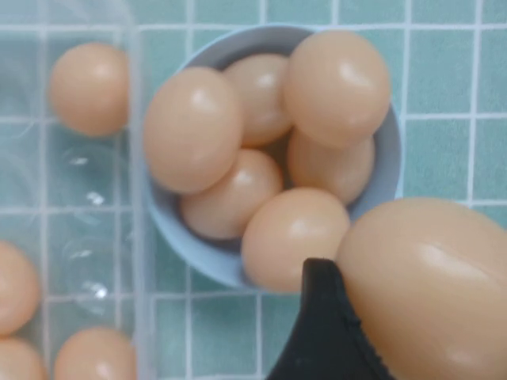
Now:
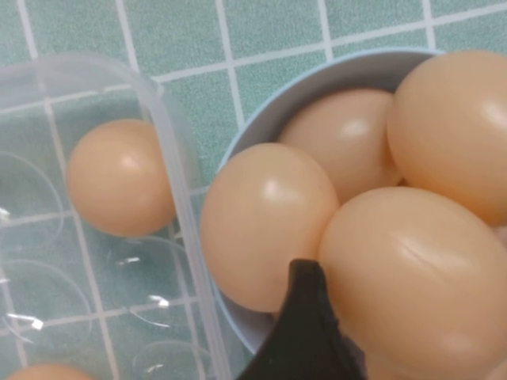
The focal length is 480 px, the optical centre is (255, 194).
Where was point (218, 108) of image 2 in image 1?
[174, 59]
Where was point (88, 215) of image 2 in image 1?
[57, 110]
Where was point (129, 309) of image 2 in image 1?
[70, 209]
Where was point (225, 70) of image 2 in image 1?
[185, 30]
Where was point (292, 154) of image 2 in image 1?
[223, 81]
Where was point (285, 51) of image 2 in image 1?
[233, 25]
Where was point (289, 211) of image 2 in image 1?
[213, 114]
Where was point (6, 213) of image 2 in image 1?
out of view
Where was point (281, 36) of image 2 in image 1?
[232, 14]
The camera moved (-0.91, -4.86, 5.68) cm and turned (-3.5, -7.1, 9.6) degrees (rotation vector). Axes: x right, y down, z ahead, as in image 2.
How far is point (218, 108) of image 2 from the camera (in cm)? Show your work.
In image 1: (174, 59)
Lens distortion: small
Without the rotation = (174, 59) rotated by (3.5, 7.1, -9.6) degrees = (209, 40)
Parallax in y = 40 − 108 = -68 px
Pixels from centre = 40 − 194 = -154 px
Depth = (focal length × move down − pixels from centre × move ahead) / parallax = (480 × (-4.86) − (-154) × 5.68) / (-68) = (-2332.8 − (-874.72)) / (-68) = -1458.08 / (-68) = 21.4 cm
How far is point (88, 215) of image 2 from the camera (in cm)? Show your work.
In image 1: (57, 110)
Lens distortion: small
Without the rotation = (57, 110) rotated by (3.5, 7.1, -9.6) degrees = (109, 112)
Parallax in y = 112 − 215 = -103 px
Pixels from centre = 112 − 194 = -82 px
Depth = (focal length × move down − pixels from centre × move ahead) / parallax = (480 × (-4.86) − (-82) × 5.68) / (-103) = (-2332.8 − (-465.76)) / (-103) = -1867.04 / (-103) = 18.1 cm
